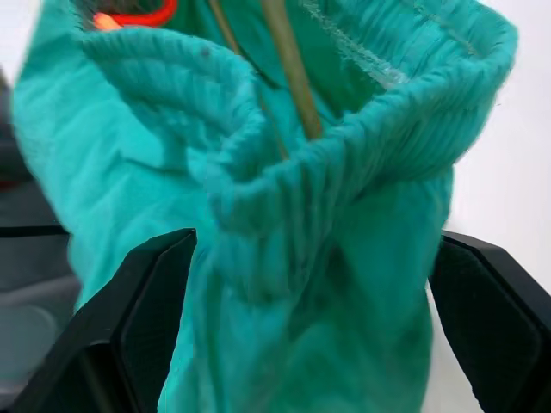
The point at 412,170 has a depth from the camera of 7.8 cm.
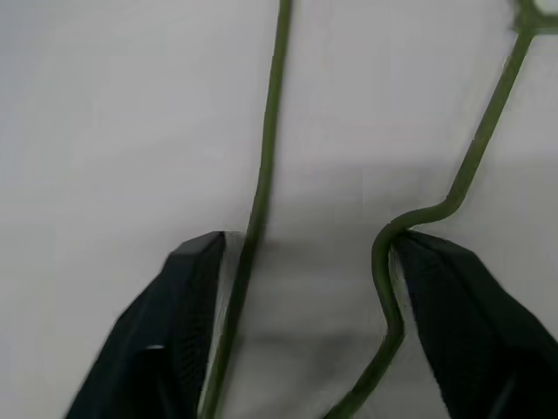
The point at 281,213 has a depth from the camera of 11.0 cm.
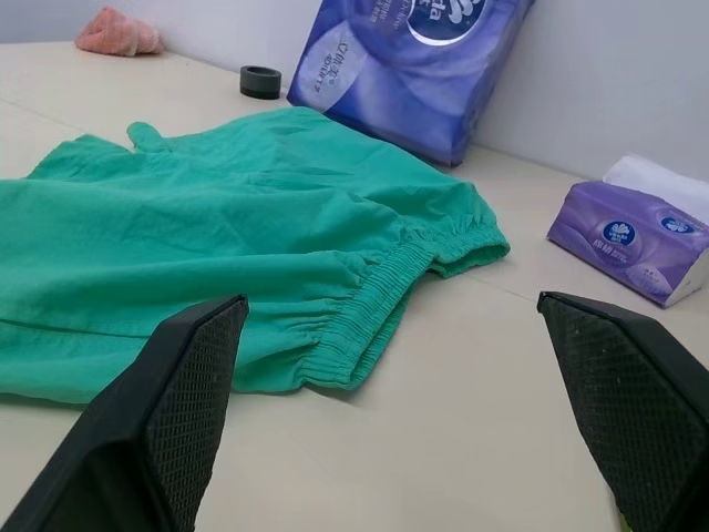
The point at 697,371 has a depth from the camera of 6.4 cm.
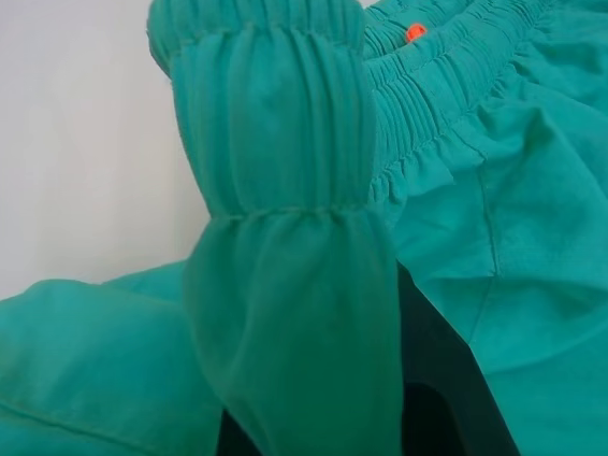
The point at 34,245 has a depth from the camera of 19.8 cm.
